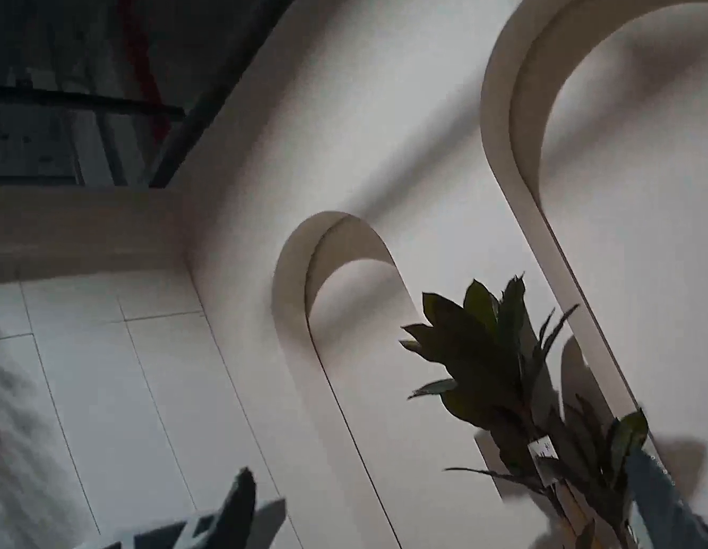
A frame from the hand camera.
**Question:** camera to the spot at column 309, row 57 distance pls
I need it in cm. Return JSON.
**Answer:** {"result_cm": 217}

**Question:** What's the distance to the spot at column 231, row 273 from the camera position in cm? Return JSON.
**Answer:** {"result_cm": 262}

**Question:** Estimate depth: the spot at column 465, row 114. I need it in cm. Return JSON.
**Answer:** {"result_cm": 165}

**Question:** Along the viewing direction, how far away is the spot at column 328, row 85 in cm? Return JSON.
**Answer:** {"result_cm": 210}

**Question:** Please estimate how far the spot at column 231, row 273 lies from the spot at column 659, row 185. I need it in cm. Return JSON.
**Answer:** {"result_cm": 193}

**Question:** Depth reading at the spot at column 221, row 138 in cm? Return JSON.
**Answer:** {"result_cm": 265}

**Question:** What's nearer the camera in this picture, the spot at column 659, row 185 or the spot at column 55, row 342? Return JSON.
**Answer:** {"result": "spot at column 659, row 185"}

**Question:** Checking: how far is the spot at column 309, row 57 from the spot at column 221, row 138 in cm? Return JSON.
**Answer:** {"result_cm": 69}

